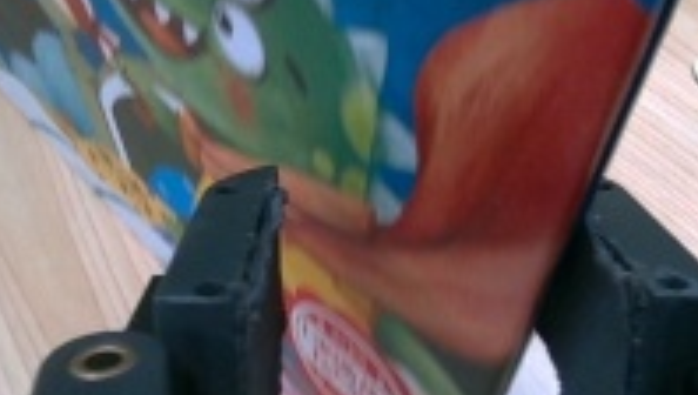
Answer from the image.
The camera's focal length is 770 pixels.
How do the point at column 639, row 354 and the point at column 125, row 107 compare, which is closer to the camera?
the point at column 639, row 354
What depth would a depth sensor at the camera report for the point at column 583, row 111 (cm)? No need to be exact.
7 cm
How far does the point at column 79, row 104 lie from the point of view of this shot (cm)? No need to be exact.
18 cm
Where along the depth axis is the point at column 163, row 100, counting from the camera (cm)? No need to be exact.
14 cm
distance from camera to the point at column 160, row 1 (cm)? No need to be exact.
11 cm
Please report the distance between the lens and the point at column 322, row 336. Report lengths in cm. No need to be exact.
13 cm
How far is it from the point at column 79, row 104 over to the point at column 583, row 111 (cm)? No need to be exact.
14 cm
